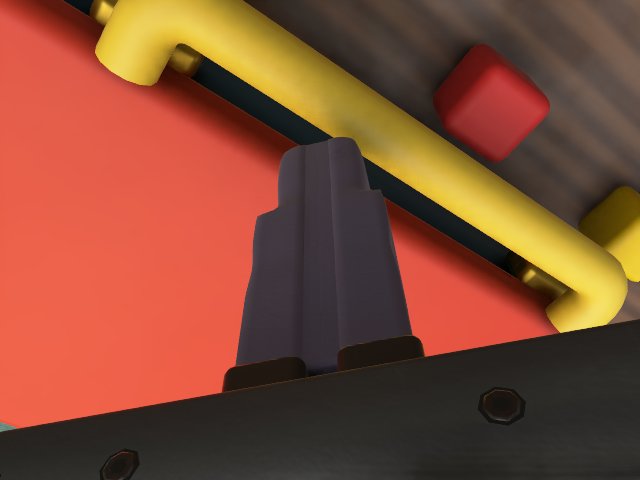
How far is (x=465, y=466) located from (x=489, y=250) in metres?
0.20

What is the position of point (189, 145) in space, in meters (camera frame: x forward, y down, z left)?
(0.174, -0.029, 0.040)

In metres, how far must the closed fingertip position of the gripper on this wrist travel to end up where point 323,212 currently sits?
0.04

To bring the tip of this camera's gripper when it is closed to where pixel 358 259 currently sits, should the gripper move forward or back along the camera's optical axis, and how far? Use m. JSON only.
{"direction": "back", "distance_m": 0.052}

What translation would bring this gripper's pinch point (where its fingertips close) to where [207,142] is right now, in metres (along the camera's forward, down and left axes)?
(0.020, -0.016, 0.037)

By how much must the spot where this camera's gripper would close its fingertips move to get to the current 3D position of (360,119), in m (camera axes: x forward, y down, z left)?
(0.007, -0.020, -0.009)

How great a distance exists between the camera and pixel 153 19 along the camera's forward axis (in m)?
0.14

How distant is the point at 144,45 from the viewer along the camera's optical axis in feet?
0.48

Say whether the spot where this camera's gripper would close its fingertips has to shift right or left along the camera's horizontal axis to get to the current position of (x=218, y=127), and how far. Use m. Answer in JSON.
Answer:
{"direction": "left", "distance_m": 0.033}

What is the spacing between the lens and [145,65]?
15.2 cm

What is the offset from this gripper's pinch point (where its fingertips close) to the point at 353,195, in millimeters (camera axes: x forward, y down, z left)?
(-35, 5, -4)

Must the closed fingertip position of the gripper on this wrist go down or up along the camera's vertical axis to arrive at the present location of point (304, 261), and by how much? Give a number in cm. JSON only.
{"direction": "down", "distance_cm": 1.8}

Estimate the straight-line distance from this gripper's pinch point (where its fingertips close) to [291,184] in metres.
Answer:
0.03

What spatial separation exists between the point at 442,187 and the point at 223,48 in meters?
0.07

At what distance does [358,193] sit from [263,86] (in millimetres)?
55

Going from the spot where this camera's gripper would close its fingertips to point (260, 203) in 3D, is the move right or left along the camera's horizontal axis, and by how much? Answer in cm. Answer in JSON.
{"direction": "left", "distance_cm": 2.2}

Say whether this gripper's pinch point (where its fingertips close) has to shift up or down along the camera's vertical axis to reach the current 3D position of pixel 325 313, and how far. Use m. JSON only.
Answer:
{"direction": "down", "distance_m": 0.026}

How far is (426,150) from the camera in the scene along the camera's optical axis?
168 mm

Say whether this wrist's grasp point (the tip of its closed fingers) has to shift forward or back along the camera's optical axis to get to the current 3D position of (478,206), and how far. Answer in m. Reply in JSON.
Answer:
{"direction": "forward", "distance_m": 0.025}

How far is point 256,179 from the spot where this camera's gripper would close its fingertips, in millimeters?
37
